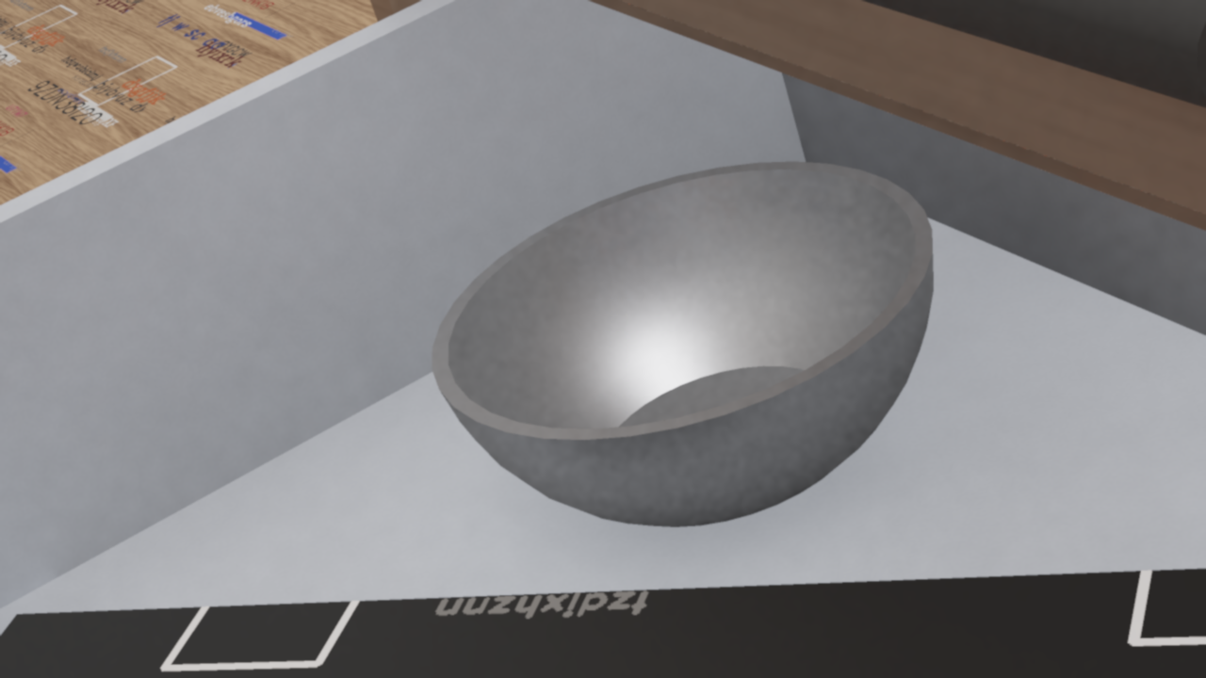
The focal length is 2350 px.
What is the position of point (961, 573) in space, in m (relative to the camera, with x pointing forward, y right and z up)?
(0.379, 0.058, -0.038)

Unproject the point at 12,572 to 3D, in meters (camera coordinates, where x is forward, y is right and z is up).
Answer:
(0.454, -0.114, -0.045)

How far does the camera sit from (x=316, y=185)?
461mm

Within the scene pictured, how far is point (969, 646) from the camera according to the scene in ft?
0.989

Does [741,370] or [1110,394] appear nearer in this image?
[1110,394]

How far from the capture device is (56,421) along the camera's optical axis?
0.449 meters

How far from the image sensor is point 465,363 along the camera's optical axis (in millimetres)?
422

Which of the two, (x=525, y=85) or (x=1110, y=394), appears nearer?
(x=1110, y=394)

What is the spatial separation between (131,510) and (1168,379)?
7.88 inches

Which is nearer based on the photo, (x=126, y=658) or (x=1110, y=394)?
(x=126, y=658)

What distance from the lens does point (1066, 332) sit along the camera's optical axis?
431 mm

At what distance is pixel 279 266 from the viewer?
0.462m

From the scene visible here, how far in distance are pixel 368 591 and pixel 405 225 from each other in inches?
3.35

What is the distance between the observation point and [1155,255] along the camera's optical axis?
1.375ft

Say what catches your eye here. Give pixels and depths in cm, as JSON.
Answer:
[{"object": "bowl", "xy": [694, 339], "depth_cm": 44.9}]

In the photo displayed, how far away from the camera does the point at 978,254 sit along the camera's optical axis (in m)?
0.465

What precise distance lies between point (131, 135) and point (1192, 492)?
0.986m

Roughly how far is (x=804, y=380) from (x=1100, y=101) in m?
0.124
